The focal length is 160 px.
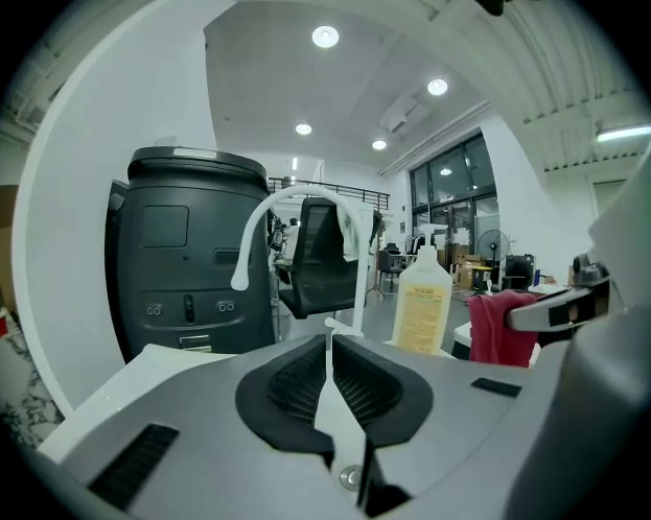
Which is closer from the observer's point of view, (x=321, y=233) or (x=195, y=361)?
(x=195, y=361)

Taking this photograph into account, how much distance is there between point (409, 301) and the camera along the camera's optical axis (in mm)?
269

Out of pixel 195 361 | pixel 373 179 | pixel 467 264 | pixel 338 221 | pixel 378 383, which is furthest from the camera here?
pixel 373 179

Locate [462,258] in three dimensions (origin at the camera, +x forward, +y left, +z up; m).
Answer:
(4.027, -4.257, 0.051)

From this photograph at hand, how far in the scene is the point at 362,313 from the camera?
0.844 ft

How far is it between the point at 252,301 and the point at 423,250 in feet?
1.753

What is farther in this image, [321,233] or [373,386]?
[321,233]

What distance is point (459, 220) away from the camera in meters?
4.390

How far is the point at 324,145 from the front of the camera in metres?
5.030

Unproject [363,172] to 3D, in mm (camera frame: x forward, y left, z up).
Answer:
(6191, -1605, 3746)

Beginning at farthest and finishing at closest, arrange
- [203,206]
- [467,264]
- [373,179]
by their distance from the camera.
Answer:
[373,179] > [467,264] > [203,206]

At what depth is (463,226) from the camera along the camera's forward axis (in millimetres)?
4261

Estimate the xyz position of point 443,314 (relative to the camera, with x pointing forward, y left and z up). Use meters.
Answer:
(0.236, -0.210, -0.098)

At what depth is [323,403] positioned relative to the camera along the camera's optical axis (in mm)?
218

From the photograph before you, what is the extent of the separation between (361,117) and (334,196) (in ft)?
19.804

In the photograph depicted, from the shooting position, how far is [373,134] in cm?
470.5

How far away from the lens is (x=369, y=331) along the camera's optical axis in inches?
65.04

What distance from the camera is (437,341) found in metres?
0.240

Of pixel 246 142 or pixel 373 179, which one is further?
pixel 373 179

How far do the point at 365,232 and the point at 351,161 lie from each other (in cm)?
692.7

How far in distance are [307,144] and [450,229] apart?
230.94 inches

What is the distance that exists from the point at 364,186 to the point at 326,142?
7.726 ft

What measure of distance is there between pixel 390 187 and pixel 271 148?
5.181 metres
